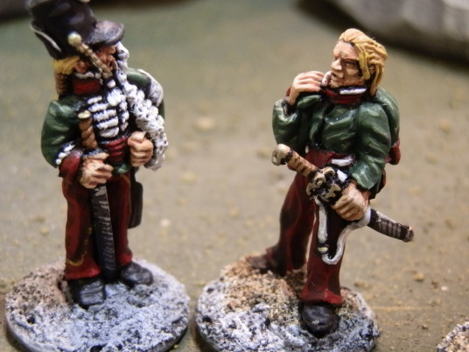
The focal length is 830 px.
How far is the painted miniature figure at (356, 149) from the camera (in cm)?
9.0
